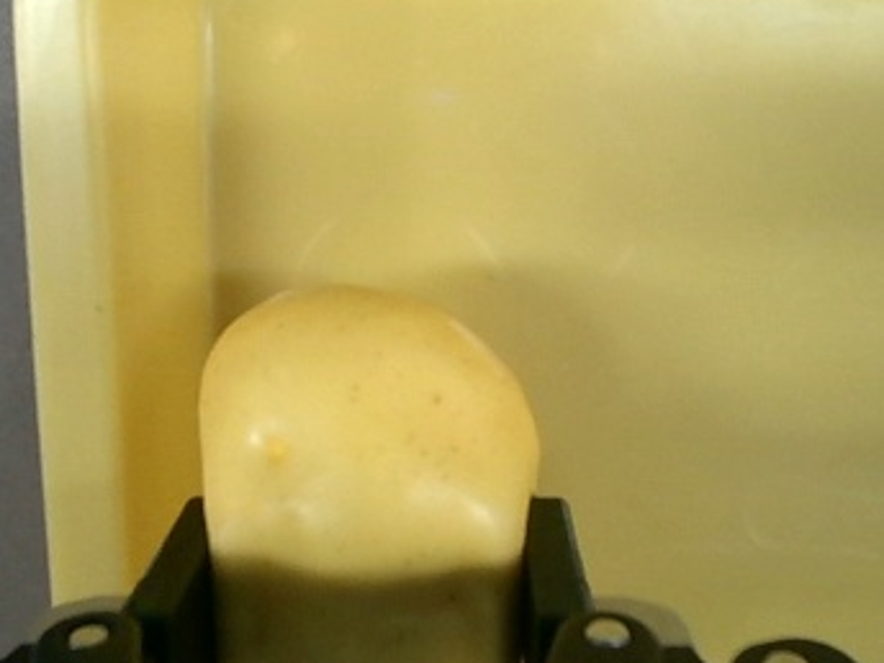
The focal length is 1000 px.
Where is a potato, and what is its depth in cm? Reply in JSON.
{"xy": [371, 445], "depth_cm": 13.2}
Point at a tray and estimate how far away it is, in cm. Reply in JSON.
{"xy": [805, 116], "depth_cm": 19.2}
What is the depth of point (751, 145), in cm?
19.4
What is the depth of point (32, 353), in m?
0.20
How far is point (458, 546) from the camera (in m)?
0.13
